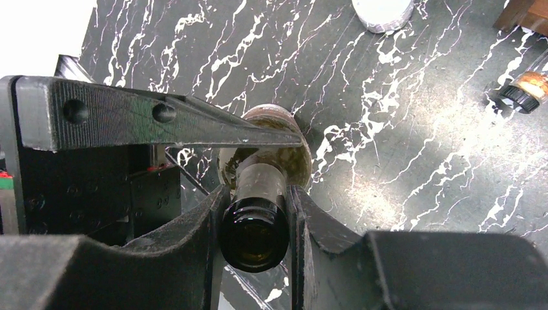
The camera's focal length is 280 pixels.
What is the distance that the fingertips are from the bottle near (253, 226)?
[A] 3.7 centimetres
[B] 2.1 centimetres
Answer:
[A]
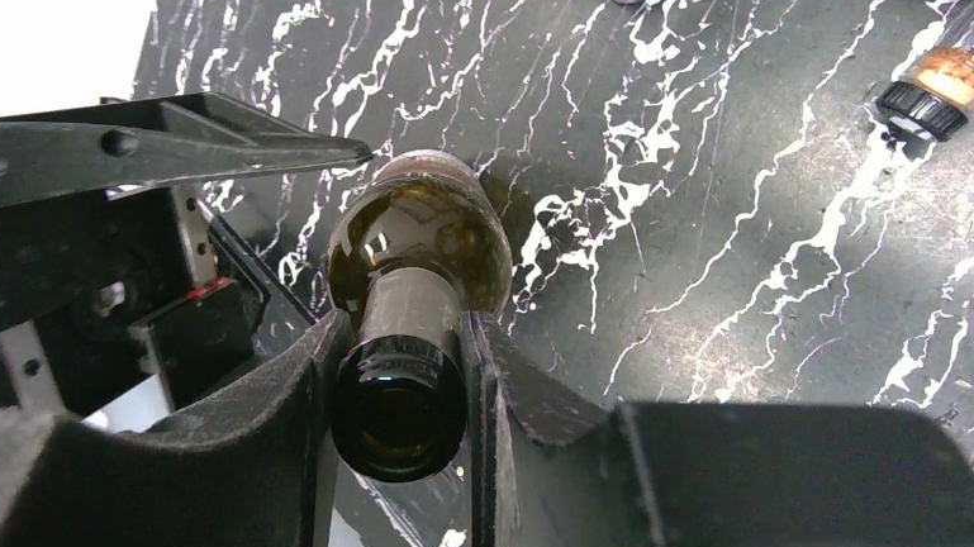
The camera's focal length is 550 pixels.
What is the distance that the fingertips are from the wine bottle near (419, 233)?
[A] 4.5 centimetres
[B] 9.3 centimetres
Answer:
[A]
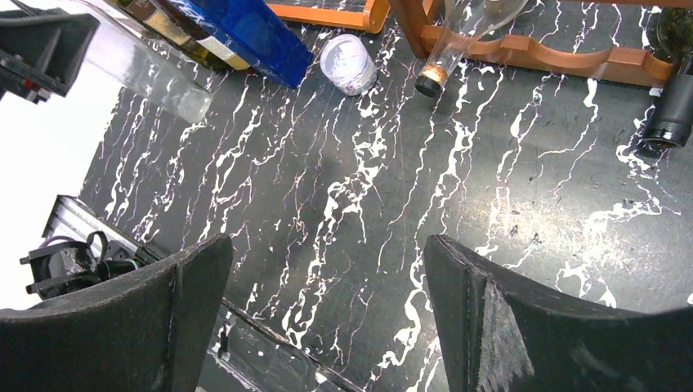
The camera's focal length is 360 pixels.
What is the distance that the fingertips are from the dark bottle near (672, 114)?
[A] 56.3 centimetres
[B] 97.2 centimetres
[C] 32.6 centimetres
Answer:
[C]
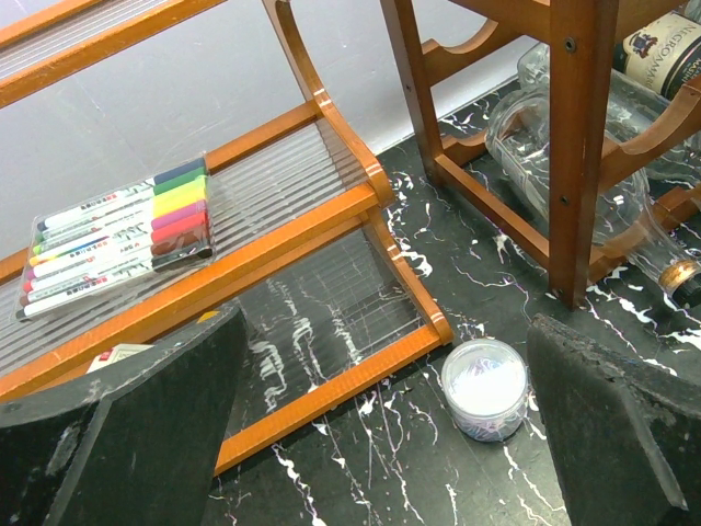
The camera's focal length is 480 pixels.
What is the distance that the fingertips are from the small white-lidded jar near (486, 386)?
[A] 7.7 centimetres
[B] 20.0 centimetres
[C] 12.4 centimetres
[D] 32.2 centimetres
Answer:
[B]
